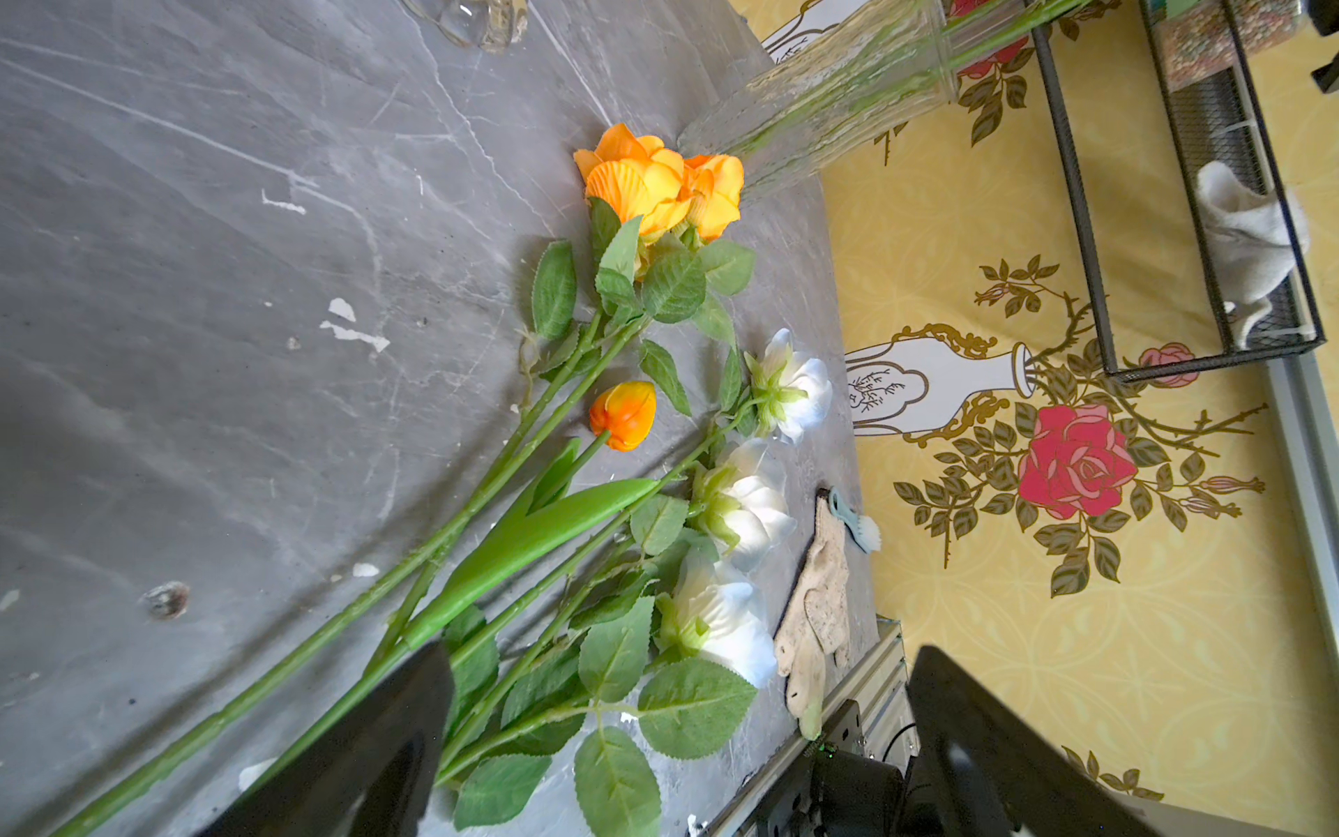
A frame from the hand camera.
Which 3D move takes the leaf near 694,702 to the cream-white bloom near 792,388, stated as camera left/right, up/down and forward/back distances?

Right: 93 mm / up: 151 mm / forward: 174 mm

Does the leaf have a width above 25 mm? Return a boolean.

True

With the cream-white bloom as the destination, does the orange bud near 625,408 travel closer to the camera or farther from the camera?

Farther

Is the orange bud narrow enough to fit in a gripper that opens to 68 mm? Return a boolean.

True

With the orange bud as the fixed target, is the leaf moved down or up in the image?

Up

